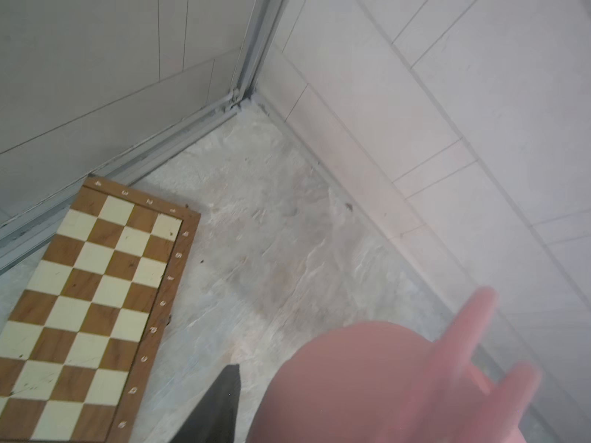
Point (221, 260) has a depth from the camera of 332mm.
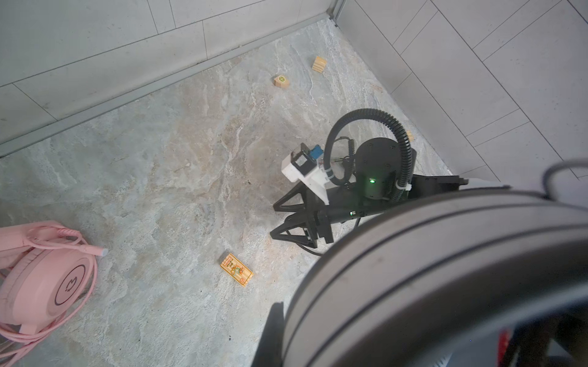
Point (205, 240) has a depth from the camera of 397mm.
